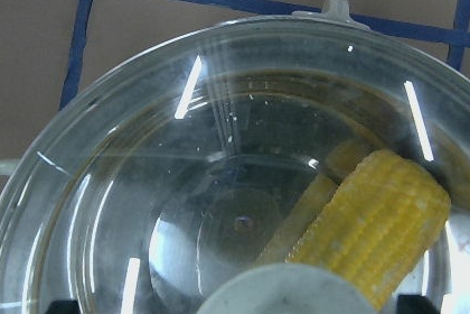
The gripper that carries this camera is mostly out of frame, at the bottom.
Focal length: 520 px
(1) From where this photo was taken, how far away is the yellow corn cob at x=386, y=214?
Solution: Roughly 24 centimetres from the viewpoint.
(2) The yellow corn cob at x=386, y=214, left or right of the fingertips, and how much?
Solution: Close to 8 centimetres to the right.
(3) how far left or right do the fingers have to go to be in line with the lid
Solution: It comes to 4 centimetres to the left.
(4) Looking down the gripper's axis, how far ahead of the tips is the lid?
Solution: Looks like 14 centimetres.
